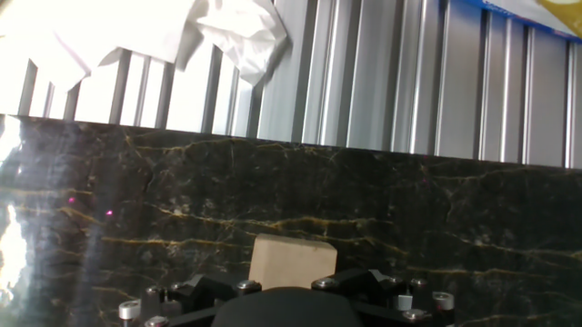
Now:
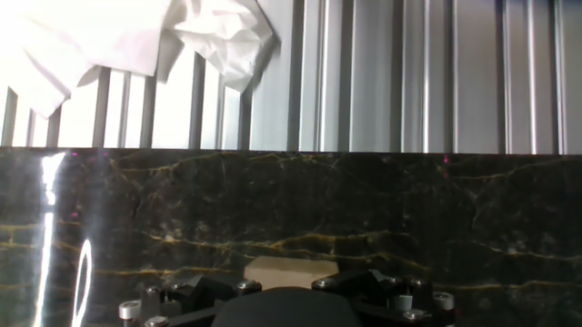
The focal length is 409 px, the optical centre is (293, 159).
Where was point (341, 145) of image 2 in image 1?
[339, 141]
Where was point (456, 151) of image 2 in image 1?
[437, 154]
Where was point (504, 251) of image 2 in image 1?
[471, 242]
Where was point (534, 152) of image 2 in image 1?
[502, 160]
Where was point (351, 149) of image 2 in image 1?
[348, 145]
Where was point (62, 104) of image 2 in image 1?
[82, 80]
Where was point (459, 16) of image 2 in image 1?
[449, 38]
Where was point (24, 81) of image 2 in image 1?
[46, 55]
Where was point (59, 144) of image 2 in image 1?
[76, 118]
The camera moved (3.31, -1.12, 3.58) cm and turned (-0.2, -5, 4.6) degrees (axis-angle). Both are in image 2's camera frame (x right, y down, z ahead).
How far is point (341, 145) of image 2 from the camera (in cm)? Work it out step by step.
Same point in image 1: (339, 141)
Lens distortion: small
Without the rotation = (339, 141) rotated by (0.2, 5, -4.6) degrees = (374, 134)
Parallax in x = 374 - 341 = 33 px
Pixels from centre = 374 - 293 = 81 px
Depth = (focal length * move right - pixels from centre * move ahead) / parallax = (409 * 3.31 - 81 * 3.58) / 33 = (1353.79 - 289.98) / 33 = 1063.81 / 33 = 32.2 cm
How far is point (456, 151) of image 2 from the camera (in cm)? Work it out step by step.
Same point in image 1: (437, 154)
Lens distortion: small
Without the rotation = (437, 154) rotated by (0.2, 5, -4.6) degrees = (478, 139)
Parallax in x = 478 - 456 = 22 px
Pixels from centre = 478 - 293 = 185 px
Depth = (focal length * move right - pixels from centre * move ahead) / parallax = (409 * 3.31 - 185 * 3.58) / 22 = (1353.79 - 662.3) / 22 = 691.49 / 22 = 31.4 cm
